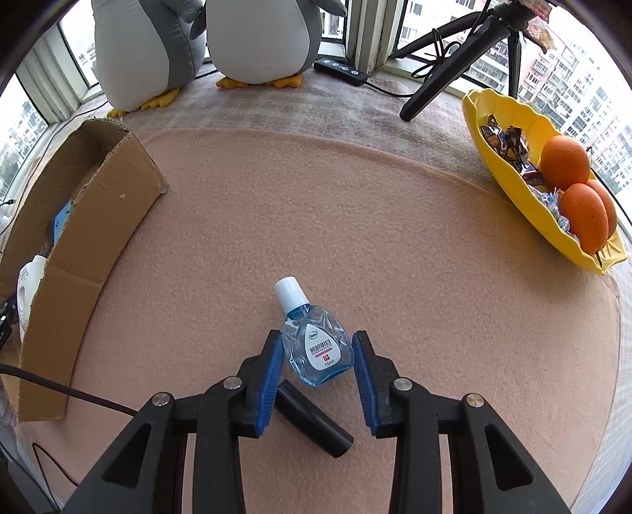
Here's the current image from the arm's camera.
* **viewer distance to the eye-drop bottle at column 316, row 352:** 0.108 metres
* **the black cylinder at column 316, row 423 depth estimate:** 0.109 metres
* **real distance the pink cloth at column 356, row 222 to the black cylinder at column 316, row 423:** 0.125 metres
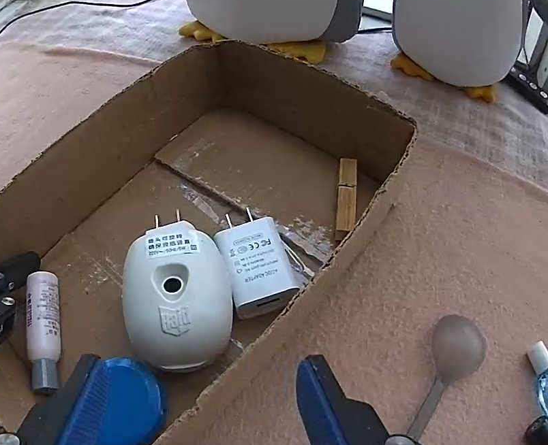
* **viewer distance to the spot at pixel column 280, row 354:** 0.222 metres
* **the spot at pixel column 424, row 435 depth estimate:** 0.197 metres
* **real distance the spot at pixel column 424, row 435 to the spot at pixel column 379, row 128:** 0.180 metres
